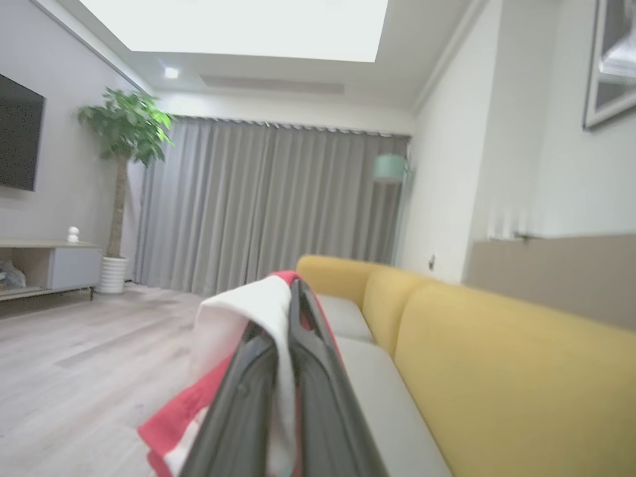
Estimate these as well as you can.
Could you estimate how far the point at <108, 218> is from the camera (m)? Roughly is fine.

3.2m

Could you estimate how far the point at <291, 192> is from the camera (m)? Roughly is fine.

3.7m

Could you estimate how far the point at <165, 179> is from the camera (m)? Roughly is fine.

3.7m

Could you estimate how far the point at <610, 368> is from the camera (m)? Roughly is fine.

0.5m

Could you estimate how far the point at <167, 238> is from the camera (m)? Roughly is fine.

3.7m

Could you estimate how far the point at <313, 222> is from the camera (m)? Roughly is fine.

3.7m

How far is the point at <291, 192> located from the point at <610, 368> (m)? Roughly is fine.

3.4m

